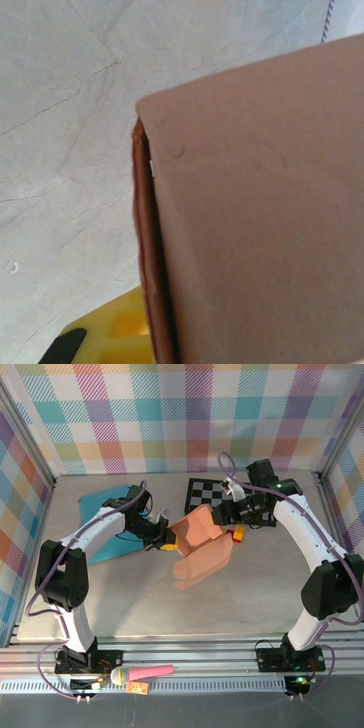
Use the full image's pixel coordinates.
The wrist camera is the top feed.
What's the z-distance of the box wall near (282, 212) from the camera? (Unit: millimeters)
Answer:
About 60 millimeters from the camera.
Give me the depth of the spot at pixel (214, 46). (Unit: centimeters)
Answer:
Roughly 29.7 centimeters from the viewpoint.
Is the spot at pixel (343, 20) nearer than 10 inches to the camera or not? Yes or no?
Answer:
No
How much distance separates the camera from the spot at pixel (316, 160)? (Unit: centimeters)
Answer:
6.5 centimeters from the camera.
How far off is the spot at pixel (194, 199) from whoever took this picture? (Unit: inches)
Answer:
2.5 inches or so.
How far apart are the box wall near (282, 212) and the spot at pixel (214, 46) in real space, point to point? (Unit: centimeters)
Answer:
Somewhere around 27.6 centimeters.
